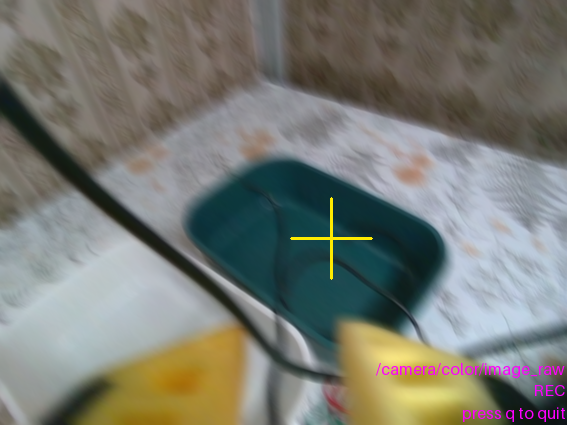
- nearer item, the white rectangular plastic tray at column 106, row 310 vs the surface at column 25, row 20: the white rectangular plastic tray at column 106, row 310
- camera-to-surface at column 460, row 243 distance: 16in
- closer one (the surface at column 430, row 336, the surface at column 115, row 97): the surface at column 430, row 336
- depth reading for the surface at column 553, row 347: 12in
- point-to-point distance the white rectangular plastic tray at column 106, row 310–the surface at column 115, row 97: 13in
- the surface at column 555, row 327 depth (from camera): 13in
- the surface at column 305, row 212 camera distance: 17in
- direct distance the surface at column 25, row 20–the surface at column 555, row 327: 26in
